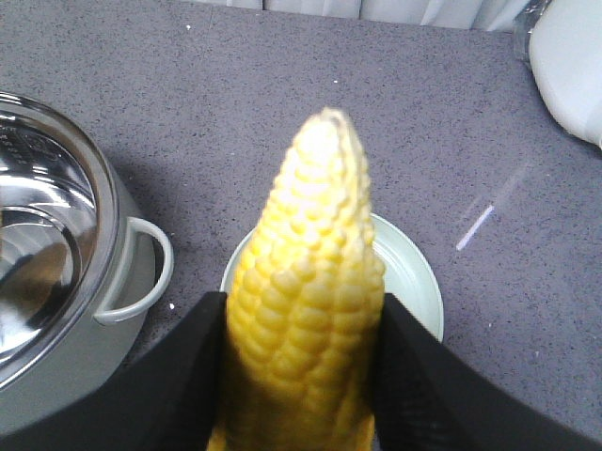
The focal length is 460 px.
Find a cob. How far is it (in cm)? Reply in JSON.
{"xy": [304, 305], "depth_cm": 9.4}
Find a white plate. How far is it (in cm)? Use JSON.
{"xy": [410, 281], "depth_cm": 41.5}
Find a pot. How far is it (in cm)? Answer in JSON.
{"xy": [80, 287], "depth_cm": 29.1}
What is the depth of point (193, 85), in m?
0.52
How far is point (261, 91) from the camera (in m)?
0.53
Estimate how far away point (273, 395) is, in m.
0.10
